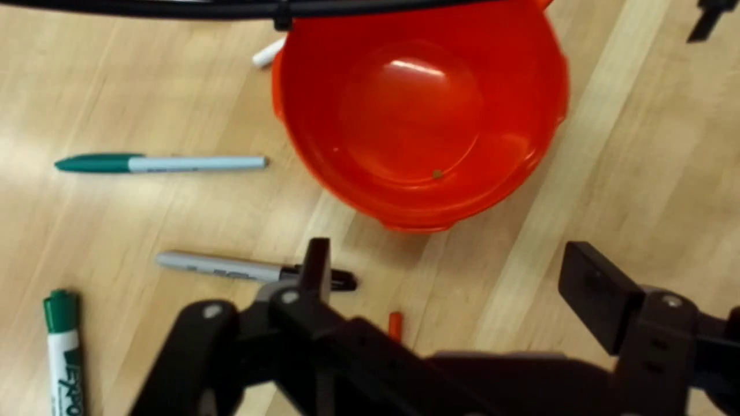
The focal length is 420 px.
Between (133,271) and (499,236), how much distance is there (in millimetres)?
256

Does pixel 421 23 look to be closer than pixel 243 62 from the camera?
Yes

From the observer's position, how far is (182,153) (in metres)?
0.297

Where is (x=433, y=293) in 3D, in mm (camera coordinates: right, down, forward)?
(43, 57, 289)

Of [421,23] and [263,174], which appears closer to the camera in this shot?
[421,23]

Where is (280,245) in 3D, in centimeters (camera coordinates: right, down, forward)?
(-6.3, 2.6, 29.5)

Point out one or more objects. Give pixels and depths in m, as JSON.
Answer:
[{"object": "black-capped marker", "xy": [232, 267], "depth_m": 0.285}, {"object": "bowl", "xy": [410, 115], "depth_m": 0.279}]

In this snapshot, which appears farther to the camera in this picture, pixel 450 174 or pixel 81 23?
pixel 81 23

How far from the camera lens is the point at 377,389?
0.078 m

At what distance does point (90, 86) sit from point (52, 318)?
162mm

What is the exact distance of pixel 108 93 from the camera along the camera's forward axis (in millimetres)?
298

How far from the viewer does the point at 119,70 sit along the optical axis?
29.8 cm

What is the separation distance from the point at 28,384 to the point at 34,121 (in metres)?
0.189

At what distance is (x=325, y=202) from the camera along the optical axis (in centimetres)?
29.3

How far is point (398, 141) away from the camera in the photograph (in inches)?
11.02

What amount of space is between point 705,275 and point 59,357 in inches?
17.27

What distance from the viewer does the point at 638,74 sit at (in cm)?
28.3

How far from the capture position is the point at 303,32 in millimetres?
226
